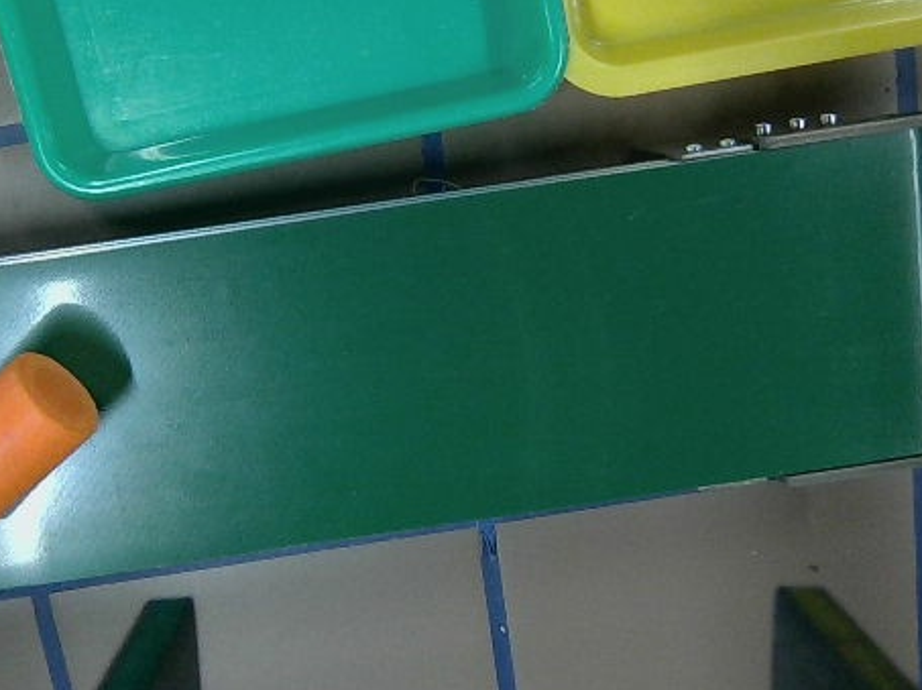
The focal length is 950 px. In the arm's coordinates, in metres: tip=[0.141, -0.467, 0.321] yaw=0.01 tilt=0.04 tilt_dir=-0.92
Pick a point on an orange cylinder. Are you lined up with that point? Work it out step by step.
Orange cylinder: at (31, 416)
Spot straight below the gripper: (425, 323)
Offset right in the picture ≈ -0.163 m
Offset up in the picture ≈ -0.028 m
Picture right, in the arm's axes = (cos(yaw), sin(yaw)) = (cos(0.01), sin(0.01)) = (1.000, 0.010)
Picture up, in the arm's axes = (-sin(yaw), cos(yaw)) = (-0.010, 1.000)
Move = offset right · picture right + offset up · picture up = -0.163 · (1.000, 0.010) + (-0.028) · (-0.010, 1.000) = (-0.163, -0.030) m
Target = tip + move = (0.141, -0.467) + (-0.163, -0.030) = (-0.022, -0.497) m
Length of the move = √((-0.163)² + (-0.030)²) = 0.166 m
Lined up (within 0.02 m)? 0.166 ≥ 0.02, so no
